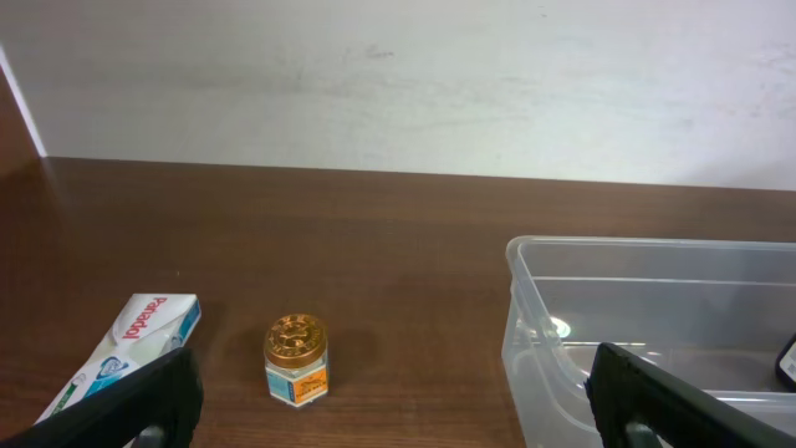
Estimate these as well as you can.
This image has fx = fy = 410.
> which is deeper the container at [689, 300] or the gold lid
That would be the container.
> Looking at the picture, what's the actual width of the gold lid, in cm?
My estimate is 3.9cm.
